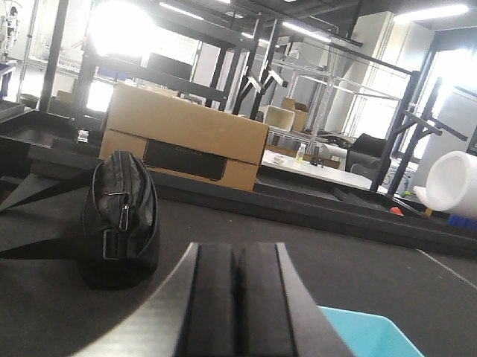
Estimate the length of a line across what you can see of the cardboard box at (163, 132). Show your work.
Real size ≈ 48.1 cm
Edges: (107, 120), (261, 155)
Size in pixels = √((261 − 107)² + (155 − 120)²) = 158 px
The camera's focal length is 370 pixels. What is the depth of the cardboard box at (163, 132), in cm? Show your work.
Distance from the camera = focal length × real size ÷ size in pixels = 370 × 48.1 ÷ 158 = 112.6 cm
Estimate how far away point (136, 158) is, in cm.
76.8
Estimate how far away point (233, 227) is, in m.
1.040
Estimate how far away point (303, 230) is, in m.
1.200
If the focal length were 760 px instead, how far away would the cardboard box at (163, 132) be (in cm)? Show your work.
Distance from the camera = focal length × real size ÷ size in pixels = 760 × 48.1 ÷ 158 = 231.4 cm
